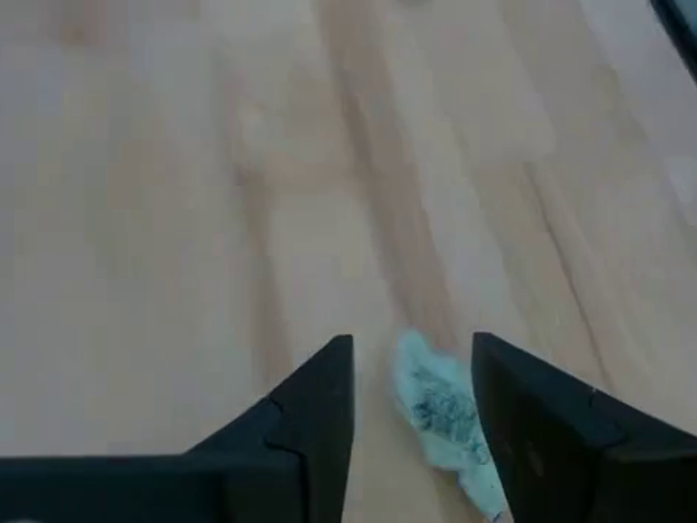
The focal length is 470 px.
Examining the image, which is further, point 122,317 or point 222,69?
point 222,69

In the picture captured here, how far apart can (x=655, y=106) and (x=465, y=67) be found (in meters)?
0.10

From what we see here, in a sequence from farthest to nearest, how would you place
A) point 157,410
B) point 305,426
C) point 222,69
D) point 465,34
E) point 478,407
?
1. point 465,34
2. point 222,69
3. point 157,410
4. point 478,407
5. point 305,426

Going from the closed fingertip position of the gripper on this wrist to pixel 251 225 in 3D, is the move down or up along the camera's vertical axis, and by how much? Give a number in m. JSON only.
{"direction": "up", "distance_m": 0.033}

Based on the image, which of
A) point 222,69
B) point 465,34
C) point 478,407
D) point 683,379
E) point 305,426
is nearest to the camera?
point 305,426

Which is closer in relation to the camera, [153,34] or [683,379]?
[683,379]

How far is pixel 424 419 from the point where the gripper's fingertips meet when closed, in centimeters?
5.5

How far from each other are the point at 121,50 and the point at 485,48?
0.16 meters

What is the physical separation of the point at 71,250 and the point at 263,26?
12.4 cm

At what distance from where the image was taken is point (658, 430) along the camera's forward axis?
0.06 m

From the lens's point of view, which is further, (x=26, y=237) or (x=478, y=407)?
(x=26, y=237)

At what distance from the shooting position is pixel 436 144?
0.20 metres

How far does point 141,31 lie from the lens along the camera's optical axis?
0.657 feet

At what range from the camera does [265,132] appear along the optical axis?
0.19 metres

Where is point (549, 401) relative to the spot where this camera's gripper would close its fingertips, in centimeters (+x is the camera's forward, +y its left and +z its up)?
(-3.9, -1.6, -0.1)

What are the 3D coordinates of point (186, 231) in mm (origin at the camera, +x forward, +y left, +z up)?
(169, 57, 11)

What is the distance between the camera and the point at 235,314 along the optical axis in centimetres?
16.0

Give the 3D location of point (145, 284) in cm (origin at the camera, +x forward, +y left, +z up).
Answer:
(16.0, 6.8, -0.8)

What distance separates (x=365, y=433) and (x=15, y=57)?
0.20 meters

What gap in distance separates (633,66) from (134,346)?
259 mm

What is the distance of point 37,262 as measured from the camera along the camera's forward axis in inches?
6.25

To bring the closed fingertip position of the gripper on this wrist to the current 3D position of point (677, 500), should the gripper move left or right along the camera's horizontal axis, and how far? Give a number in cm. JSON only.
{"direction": "right", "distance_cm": 1.8}

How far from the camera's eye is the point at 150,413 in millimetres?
145

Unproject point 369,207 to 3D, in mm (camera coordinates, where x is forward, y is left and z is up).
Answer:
(182, -8, 21)

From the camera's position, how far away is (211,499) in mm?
36

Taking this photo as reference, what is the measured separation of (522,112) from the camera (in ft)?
0.69

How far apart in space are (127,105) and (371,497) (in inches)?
6.61
